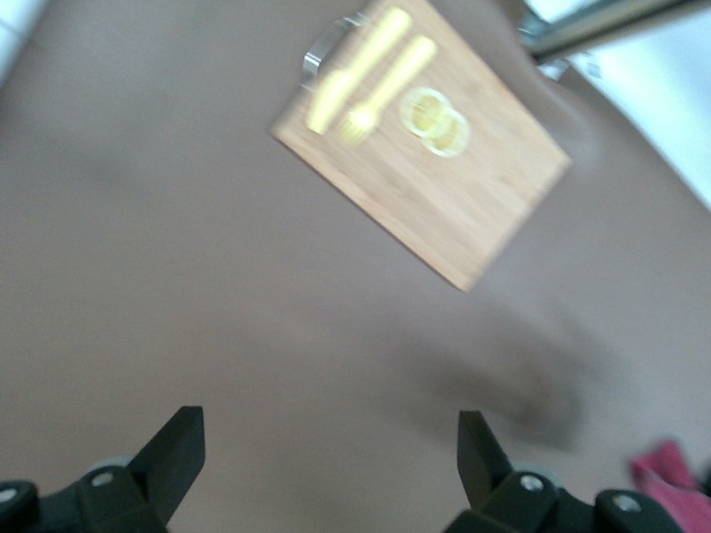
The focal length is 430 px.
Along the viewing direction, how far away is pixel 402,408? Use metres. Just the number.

0.641

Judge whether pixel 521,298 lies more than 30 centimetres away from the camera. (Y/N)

Y.

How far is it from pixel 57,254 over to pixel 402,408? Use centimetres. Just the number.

49.2

